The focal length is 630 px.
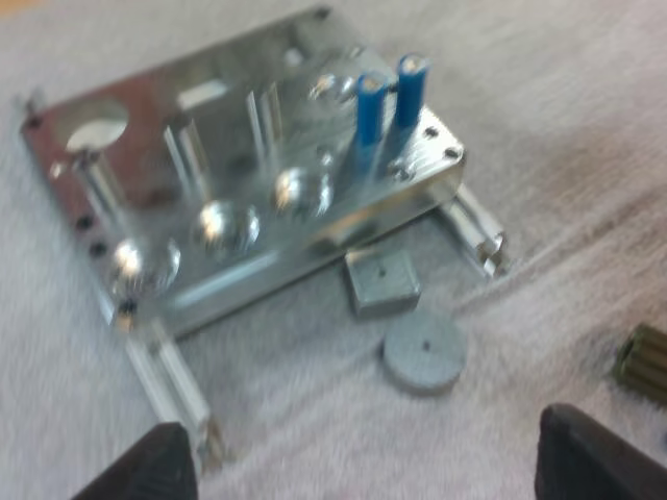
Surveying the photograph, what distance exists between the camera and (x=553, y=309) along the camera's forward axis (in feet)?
1.38

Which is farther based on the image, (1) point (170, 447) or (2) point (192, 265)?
(2) point (192, 265)

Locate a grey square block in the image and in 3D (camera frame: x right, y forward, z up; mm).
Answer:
(383,282), at (23, 397, -13)

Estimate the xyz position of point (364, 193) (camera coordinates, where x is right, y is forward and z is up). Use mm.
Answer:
(11, 397, 43)

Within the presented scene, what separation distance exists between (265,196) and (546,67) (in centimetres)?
28.8

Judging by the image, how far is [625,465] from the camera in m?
0.08

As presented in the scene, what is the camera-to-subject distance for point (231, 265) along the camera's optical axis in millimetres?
371

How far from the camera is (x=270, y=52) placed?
1.520 feet

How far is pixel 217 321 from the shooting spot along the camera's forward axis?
1.358ft

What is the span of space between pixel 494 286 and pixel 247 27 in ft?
1.05

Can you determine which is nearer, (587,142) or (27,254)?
(27,254)

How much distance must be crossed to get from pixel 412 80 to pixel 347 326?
16.0 centimetres

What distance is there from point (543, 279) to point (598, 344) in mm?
55

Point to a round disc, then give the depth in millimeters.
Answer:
(422,351), 375 millimeters

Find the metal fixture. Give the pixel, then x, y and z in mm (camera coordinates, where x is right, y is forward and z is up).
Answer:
(210, 199), at (-85, 394, 39)

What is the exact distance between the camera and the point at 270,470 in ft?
1.20

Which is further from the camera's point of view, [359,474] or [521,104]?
[521,104]

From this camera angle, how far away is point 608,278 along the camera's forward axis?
1.422 feet

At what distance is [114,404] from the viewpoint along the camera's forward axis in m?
0.39

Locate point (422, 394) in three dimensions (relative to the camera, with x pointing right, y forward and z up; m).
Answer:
(0.046, 0.380, -0.079)
